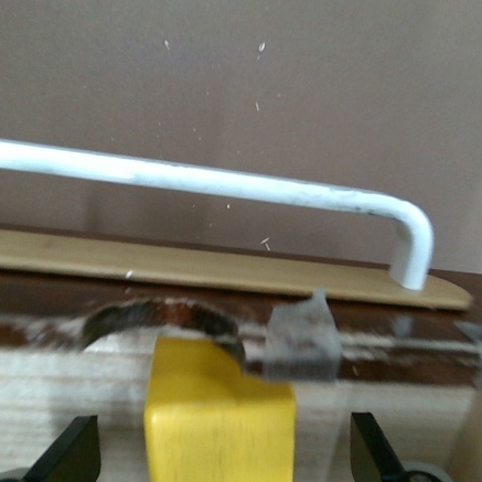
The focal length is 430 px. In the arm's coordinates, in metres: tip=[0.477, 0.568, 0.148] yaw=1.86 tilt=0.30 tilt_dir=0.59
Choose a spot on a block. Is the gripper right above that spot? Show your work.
Block: pixel (220, 443)
Going straight down, the gripper lands at: (226, 421)
Offset right in the image ≈ -0.003 m
Offset up in the image ≈ 0.015 m, after correcting for the viewing angle (in raw pixels, the point is below the landing spot)
Image right, in the arm's axes = (cos(yaw), sin(yaw)) = (cos(1.86), sin(1.86)) = (-0.285, 0.958)
Image up, in the arm's axes = (-sin(yaw), cos(yaw)) = (-0.958, -0.285)
Move = offset right × image right + offset up × image up = -0.003 × (-0.285, 0.958) + 0.015 × (-0.958, -0.285) = (-0.014, -0.007) m
Target = tip + move = (0.477, 0.568) + (-0.014, -0.007) = (0.463, 0.561) m
Distance to move = √((-0.014)² + (-0.007)²) = 0.016 m
Lined up (within 0.02 m)? 0.016 < 0.02, so yes
